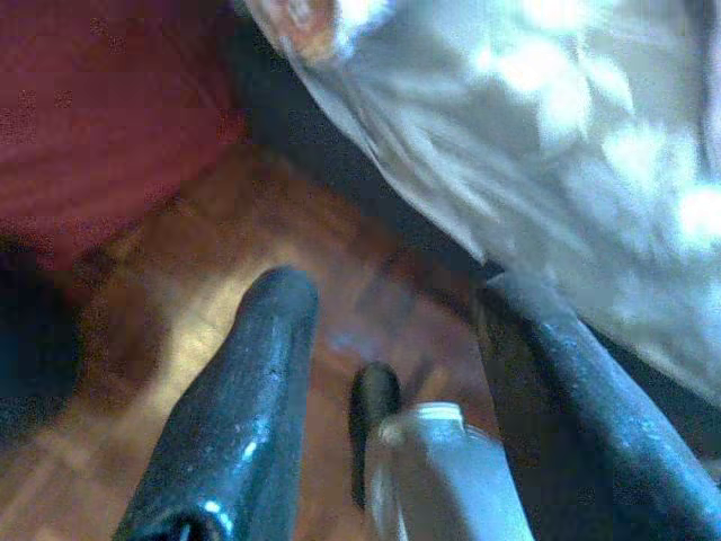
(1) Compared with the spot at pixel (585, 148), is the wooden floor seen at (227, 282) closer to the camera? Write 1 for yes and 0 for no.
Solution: 0
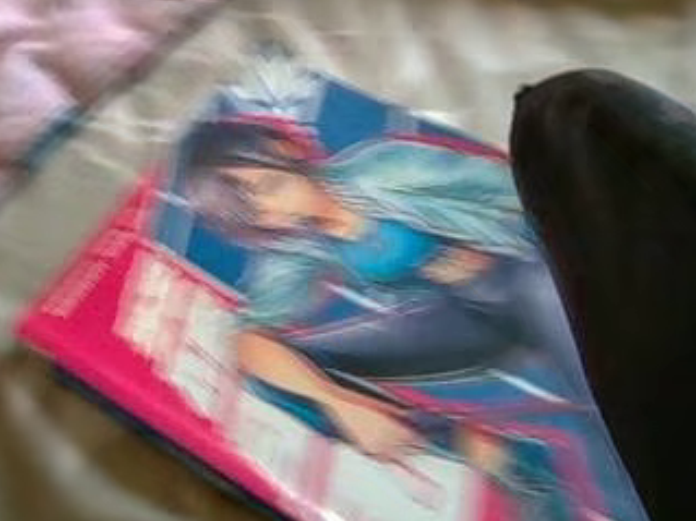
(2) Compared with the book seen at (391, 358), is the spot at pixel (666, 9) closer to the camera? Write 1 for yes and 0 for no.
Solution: 0
